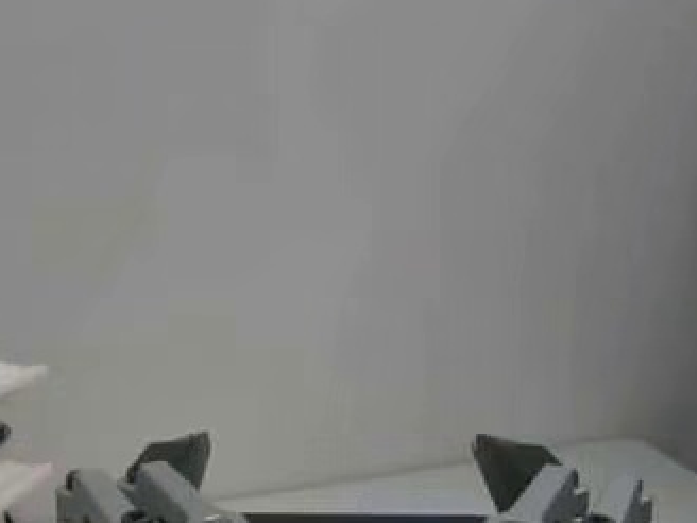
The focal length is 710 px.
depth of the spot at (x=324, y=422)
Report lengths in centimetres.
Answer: 66.9
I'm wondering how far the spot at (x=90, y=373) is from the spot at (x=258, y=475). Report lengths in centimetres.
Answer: 18.8
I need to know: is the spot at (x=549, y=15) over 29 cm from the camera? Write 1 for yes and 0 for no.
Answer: 1
